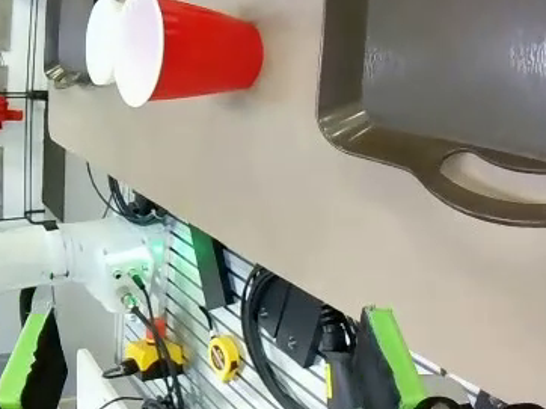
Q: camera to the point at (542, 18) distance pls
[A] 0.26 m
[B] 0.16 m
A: A
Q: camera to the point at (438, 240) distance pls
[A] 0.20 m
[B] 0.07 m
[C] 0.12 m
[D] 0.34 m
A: D
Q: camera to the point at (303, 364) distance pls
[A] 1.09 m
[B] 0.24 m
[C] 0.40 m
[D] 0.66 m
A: D
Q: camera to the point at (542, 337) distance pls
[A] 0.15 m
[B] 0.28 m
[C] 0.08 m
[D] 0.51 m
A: B
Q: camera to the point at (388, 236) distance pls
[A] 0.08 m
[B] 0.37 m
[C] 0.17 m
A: B
